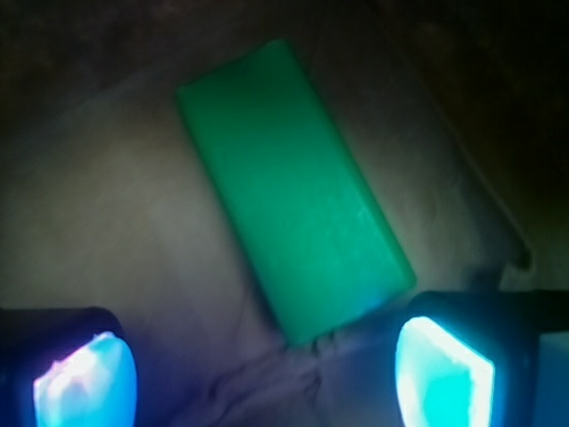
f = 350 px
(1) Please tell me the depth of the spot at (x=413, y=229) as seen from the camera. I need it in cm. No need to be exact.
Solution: 9
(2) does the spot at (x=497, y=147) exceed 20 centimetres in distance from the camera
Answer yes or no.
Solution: No
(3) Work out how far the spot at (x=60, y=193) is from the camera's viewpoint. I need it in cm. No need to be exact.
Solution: 8
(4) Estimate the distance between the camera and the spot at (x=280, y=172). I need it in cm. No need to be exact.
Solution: 8
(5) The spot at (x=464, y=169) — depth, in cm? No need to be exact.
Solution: 9
